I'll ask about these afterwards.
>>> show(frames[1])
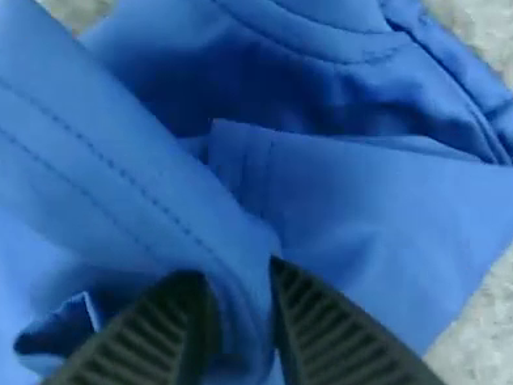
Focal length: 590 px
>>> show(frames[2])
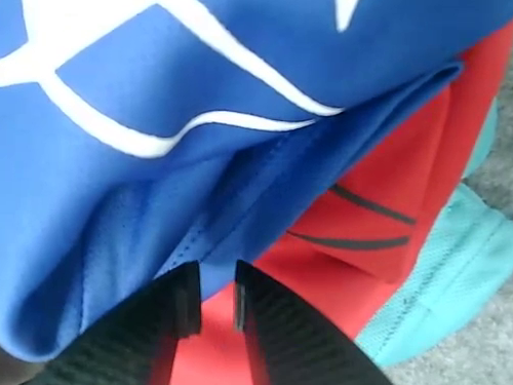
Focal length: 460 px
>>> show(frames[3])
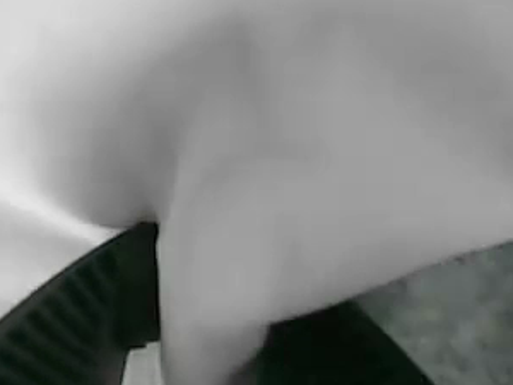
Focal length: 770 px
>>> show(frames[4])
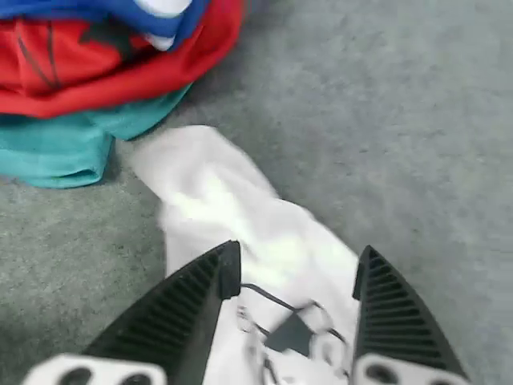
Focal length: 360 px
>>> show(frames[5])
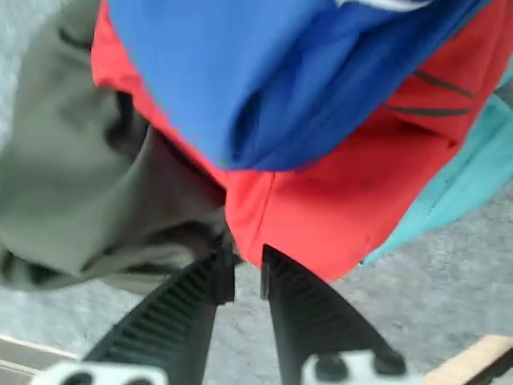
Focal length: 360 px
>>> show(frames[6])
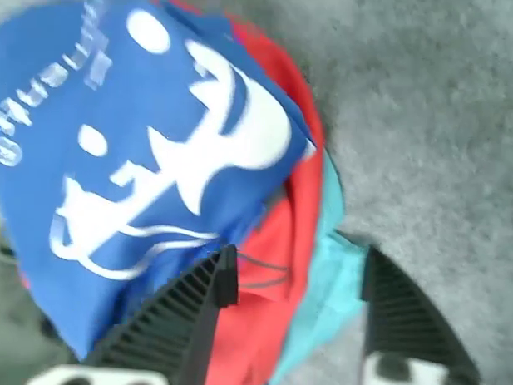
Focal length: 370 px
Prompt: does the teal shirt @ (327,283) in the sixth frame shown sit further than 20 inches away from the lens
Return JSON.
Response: {"estimate": false}

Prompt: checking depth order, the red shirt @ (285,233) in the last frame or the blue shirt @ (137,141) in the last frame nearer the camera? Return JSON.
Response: {"estimate": "blue shirt"}

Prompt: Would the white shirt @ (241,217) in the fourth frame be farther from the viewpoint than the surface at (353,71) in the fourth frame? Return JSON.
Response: {"estimate": false}

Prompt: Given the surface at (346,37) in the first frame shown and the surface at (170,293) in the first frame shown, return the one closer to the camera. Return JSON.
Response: {"estimate": "surface at (170,293) in the first frame shown"}

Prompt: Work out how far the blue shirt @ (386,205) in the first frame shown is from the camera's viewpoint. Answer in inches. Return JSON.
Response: {"estimate_in": 5.7}

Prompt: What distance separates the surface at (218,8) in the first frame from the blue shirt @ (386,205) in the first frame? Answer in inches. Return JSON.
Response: {"estimate_in": 2.6}

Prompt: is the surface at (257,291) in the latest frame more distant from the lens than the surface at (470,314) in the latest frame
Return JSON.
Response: {"estimate": false}

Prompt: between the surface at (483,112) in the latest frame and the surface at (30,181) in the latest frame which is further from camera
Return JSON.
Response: {"estimate": "surface at (483,112) in the latest frame"}

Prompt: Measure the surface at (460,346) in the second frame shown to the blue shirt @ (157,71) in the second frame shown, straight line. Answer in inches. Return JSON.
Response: {"estimate_in": 6.9}

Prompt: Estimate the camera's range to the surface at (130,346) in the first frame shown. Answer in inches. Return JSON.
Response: {"estimate_in": 3.9}

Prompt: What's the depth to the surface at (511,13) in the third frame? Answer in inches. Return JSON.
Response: {"estimate_in": 3.9}

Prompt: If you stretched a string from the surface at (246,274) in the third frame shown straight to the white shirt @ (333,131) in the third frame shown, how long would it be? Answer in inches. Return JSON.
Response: {"estimate_in": 1.0}

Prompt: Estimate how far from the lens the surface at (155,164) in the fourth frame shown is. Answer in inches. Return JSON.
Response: {"estimate_in": 9.7}

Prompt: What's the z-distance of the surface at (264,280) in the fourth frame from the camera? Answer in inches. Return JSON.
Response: {"estimate_in": 10.2}

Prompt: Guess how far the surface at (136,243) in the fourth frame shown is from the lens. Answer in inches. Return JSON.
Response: {"estimate_in": 10.0}

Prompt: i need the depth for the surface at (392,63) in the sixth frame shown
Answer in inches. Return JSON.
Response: {"estimate_in": 8.7}

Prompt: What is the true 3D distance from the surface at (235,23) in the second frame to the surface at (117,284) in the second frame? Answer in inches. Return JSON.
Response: {"estimate_in": 2.7}

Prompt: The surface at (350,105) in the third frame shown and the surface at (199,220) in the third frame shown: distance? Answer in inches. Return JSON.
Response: {"estimate_in": 1.2}

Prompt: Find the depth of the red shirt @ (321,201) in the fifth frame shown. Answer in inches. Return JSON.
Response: {"estimate_in": 6.3}

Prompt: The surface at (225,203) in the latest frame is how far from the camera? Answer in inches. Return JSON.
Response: {"estimate_in": 6.1}

